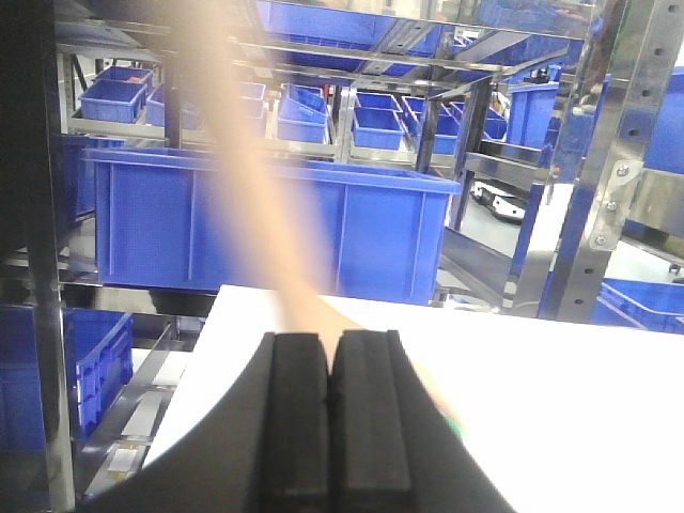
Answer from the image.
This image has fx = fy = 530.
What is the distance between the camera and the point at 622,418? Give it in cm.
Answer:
around 46.0 cm
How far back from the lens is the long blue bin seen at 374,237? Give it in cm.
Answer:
around 67.7 cm
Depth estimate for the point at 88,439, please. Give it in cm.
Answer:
around 89.5 cm
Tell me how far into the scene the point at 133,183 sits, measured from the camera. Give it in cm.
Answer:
around 64.7 cm
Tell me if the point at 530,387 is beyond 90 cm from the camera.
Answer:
nope
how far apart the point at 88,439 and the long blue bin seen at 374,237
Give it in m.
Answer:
around 0.614 m
